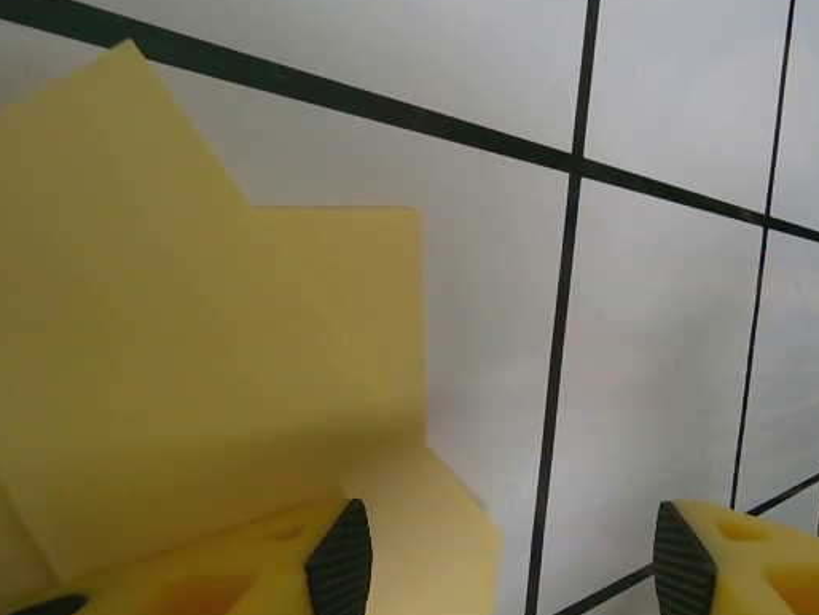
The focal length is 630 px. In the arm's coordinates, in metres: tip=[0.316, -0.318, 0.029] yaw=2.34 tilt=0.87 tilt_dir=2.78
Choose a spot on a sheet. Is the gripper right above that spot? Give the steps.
Sheet: pixel (172, 327)
Going straight down, the gripper lands at: (419, 486)
Error right in the picture: about -0.037 m
Error up in the picture: about 0.032 m
Picture right, in the arm's axes = (cos(yaw), sin(yaw)) = (cos(2.34), sin(2.34)) = (-0.696, 0.718)
Picture up, in the arm's axes = (-sin(yaw), cos(yaw)) = (-0.718, -0.696)
Move = error right * picture right + error up * picture up = -0.037 * (-0.696, 0.718) + 0.032 * (-0.718, -0.696) = (0.003, -0.049) m
Target = tip + move = (0.316, -0.318) + (0.003, -0.049) = (0.319, -0.367) m
Distance to move = sqrt(0.003^2 + (-0.049)^2) = 0.049 m
Lined up (within 0.02 m)? 0.049 >= 0.02, so no
